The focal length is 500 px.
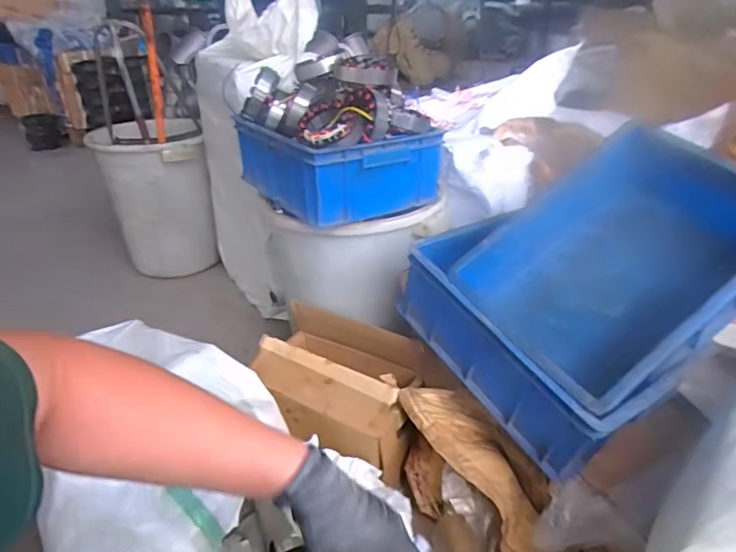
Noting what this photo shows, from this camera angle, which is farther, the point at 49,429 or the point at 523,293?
the point at 523,293

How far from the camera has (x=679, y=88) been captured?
154.5 centimetres

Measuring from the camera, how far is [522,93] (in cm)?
132.0

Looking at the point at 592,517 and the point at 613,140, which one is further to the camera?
the point at 613,140

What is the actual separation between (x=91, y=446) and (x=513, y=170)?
0.954 meters

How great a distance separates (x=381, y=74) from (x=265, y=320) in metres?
0.839

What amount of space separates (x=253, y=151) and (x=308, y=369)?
1.605 feet

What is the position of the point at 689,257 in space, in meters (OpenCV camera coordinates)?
(0.468, -0.028, 0.728)

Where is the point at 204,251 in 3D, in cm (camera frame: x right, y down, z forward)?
(-59.4, -9.1, 182.8)

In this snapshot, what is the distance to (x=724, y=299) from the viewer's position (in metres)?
0.620

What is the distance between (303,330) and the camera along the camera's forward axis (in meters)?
1.093

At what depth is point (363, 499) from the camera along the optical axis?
0.439 metres

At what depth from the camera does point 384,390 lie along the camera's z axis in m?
0.869

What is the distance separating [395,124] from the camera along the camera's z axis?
0.886 metres

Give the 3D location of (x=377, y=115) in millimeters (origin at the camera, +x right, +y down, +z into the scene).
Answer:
(16, -273, 851)

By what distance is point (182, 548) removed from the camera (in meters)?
0.705

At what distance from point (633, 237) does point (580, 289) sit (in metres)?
0.110

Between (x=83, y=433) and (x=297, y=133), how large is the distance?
25.66 inches

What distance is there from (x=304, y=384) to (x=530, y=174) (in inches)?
26.01

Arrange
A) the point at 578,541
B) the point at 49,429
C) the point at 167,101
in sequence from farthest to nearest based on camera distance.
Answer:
the point at 167,101 > the point at 578,541 > the point at 49,429

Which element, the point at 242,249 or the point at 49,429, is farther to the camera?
the point at 242,249

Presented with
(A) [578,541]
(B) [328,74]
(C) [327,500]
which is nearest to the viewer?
(C) [327,500]

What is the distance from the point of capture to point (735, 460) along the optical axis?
0.455 meters
